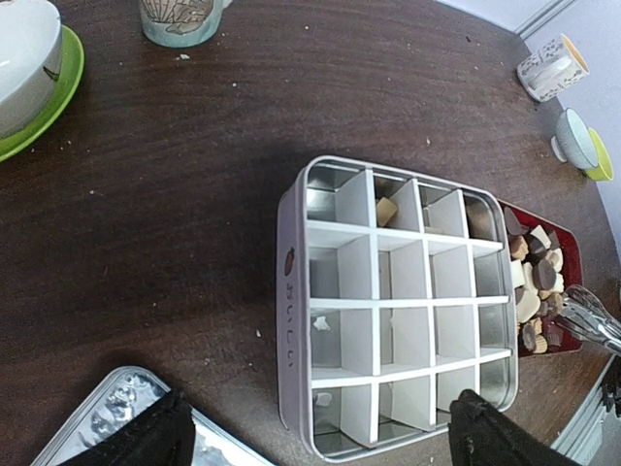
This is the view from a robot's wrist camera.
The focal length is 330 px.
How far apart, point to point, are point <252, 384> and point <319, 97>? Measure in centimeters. approx. 24.4 centimeters
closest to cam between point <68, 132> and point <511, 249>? point <68, 132>
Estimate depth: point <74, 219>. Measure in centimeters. approx. 17.9 centimeters
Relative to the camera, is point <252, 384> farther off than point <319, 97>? no
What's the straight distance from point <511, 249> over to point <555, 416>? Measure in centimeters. approx. 24.7 centimeters
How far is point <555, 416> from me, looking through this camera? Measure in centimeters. approx. 31.1 centimeters
